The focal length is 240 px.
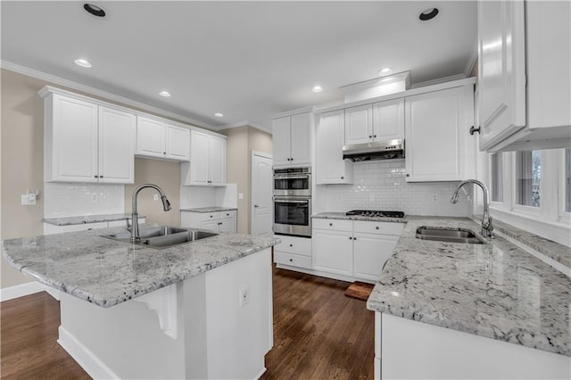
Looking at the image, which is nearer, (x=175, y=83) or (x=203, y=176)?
(x=175, y=83)

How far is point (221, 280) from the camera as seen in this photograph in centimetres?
126

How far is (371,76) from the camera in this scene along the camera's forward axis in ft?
10.1

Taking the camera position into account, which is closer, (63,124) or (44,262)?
(44,262)

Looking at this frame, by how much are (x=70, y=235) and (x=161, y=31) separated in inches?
76.4

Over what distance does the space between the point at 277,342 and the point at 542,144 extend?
6.65 feet

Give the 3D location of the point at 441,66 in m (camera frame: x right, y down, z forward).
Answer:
(1.89, -1.50, 2.86)

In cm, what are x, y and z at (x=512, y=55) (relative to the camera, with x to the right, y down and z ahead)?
(59, -35, 61)

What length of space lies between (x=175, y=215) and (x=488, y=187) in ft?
15.7

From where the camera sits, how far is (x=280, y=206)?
381cm

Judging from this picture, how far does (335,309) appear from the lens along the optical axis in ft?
8.05

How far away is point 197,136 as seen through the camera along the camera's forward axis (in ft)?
15.1

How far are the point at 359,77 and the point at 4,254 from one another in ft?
11.7

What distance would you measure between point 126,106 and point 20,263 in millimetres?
3540

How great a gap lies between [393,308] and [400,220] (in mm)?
2335

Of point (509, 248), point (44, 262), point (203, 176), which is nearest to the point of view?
point (44, 262)

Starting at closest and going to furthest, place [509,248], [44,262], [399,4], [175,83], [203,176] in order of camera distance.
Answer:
1. [44,262]
2. [509,248]
3. [399,4]
4. [175,83]
5. [203,176]

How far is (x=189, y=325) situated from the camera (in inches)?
41.9

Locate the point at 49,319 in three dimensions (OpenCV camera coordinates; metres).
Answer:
(-2.32, 1.27, 2.31)

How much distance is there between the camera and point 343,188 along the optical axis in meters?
3.71

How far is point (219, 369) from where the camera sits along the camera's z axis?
1221 mm

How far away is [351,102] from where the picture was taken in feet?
11.0

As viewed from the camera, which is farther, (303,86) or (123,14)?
(303,86)
